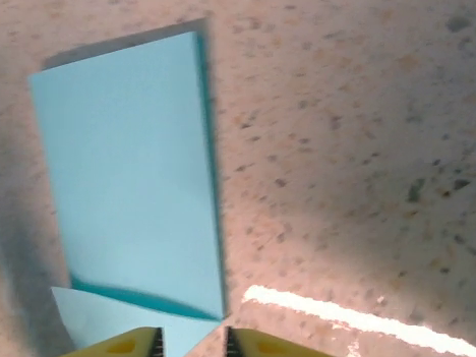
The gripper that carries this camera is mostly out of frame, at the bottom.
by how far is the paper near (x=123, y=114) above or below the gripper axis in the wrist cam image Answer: up: 0.034 m
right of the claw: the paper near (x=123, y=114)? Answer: no
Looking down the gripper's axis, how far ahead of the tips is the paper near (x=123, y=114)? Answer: roughly 0.083 m
